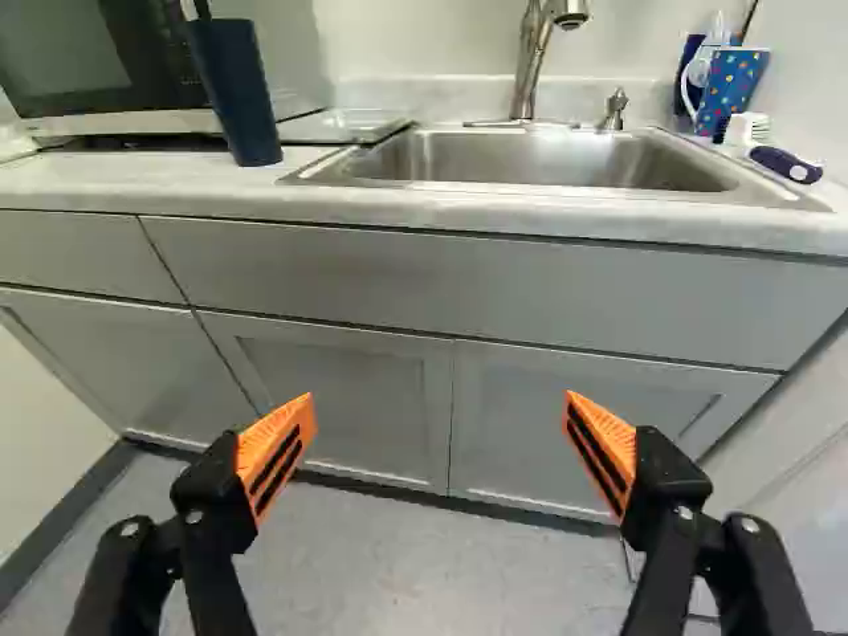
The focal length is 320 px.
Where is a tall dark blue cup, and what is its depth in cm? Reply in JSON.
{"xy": [236, 90], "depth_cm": 42.1}
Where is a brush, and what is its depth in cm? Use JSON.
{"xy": [786, 163], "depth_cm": 41.2}
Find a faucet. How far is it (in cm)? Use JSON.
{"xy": [535, 52], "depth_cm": 60.8}
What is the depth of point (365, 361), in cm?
61.1
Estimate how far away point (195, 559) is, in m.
0.092
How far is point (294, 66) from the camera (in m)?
0.663
